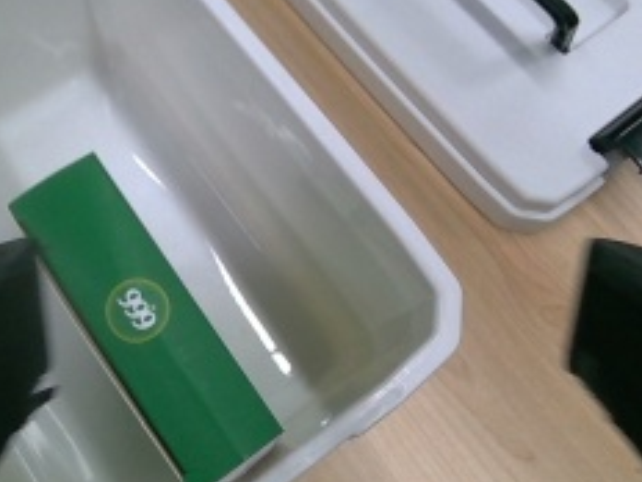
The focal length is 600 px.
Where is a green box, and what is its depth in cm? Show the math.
Pixel: (189, 391)
Opposite edges: (47, 181), (239, 465)
Span in the image = sqrt((239 - 47)^2 + (465 - 181)^2) = 343 px
Real span ≈ 9.0 cm
Depth = focal length * real span / span in the image = 600 * 9.0 / 343 = 15.7 cm
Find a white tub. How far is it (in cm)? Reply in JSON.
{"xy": [1, 37], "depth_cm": 28.2}
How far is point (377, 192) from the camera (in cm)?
18.7
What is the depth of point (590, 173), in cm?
30.5
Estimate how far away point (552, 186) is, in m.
0.30
